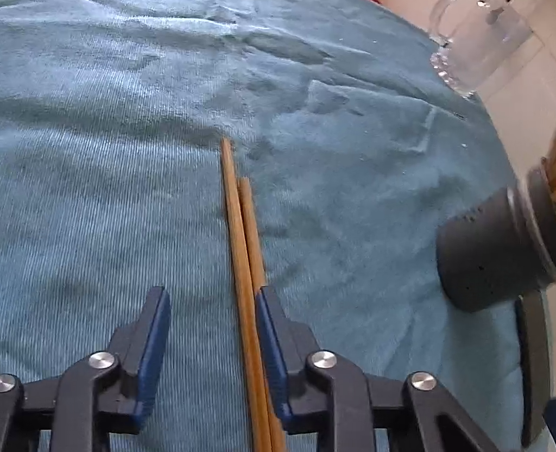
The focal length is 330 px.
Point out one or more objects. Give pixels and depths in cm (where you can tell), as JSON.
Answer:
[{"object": "holder", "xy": [487, 262], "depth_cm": 18.4}, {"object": "clear glass mug", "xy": [471, 44]}, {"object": "blue towel", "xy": [25, 152], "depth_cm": 12.3}]

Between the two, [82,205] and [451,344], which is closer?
[82,205]

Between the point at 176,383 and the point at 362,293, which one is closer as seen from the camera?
the point at 176,383

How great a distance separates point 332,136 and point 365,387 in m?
0.176

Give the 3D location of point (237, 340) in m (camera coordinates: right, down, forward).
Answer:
(-0.016, 0.050, 0.141)

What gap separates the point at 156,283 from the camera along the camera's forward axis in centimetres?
13.3

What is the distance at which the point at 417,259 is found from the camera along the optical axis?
0.213m

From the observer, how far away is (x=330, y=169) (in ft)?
0.671

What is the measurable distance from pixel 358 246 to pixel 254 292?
0.075 metres

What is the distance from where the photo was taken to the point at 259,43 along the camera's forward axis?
0.226 meters

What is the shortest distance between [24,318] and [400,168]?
251mm

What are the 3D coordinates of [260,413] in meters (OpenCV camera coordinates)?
(-0.004, 0.081, 0.128)

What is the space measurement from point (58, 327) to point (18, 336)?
1.8 centimetres

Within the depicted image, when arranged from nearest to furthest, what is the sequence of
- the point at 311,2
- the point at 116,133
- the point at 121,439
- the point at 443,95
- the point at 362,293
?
the point at 121,439 → the point at 116,133 → the point at 362,293 → the point at 311,2 → the point at 443,95

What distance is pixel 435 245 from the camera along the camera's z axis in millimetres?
229

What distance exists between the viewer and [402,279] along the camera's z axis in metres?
0.200

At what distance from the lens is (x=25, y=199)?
0.117 metres

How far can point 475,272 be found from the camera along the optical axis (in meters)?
0.193
